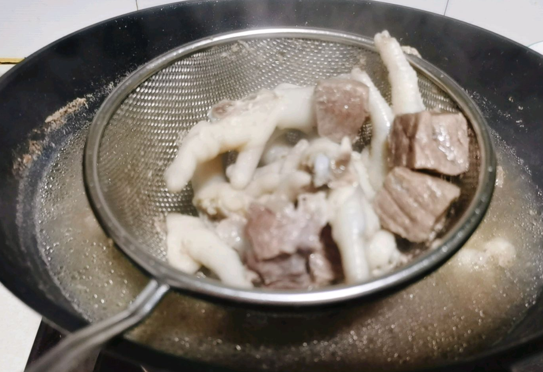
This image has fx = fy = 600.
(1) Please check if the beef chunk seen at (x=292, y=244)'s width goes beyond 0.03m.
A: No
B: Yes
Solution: B
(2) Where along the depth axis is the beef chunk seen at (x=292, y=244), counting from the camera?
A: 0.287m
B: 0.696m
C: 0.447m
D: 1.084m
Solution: A
